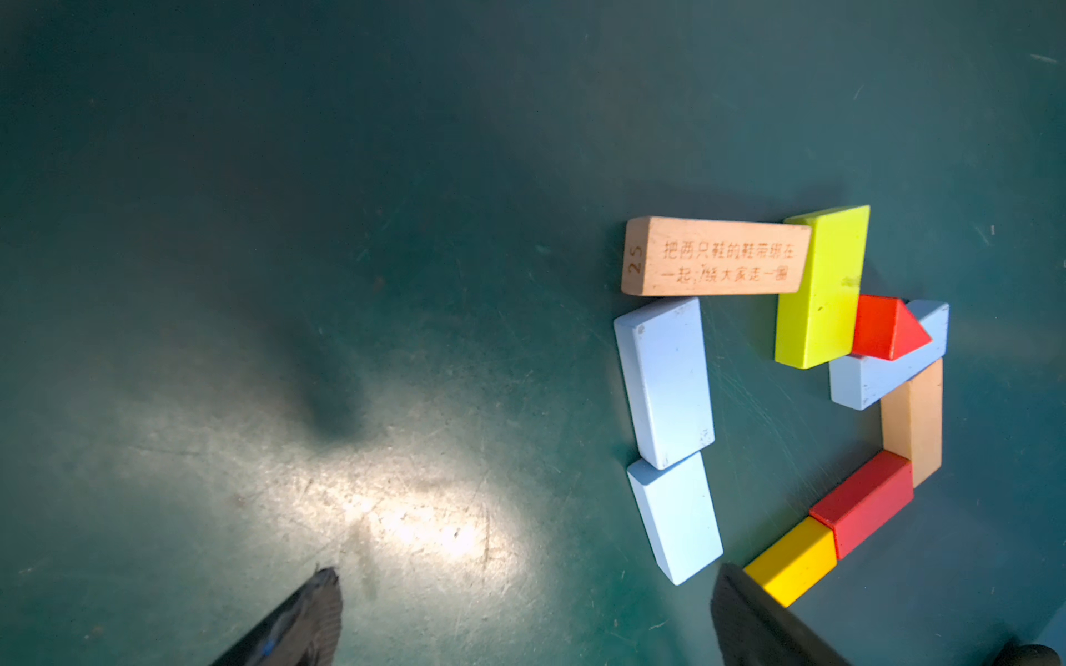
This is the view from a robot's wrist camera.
<question>Do you know how wide the red bar @ <865, 501> is, in cm? Format: JSON</question>
<answer>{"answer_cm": 3.1}</answer>
<question>The light blue bar @ <675, 516> and the yellow bar @ <793, 559>: distance, in cm? Format: JSON</question>
<answer>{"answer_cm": 9.4}</answer>
<question>which of the light blue bar @ <675, 516> and the yellow bar @ <793, 559> does the camera see from farther away
Format: JSON</question>
<answer>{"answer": "yellow bar"}</answer>
<question>how long is the red bar @ <865, 501> actually, not in the image
Report lengths in cm. Format: JSON</question>
<answer>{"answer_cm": 5.9}</answer>
<question>Which one's further back, the red triangle or the red bar @ <865, 501>? Format: JSON</question>
<answer>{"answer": "red bar"}</answer>
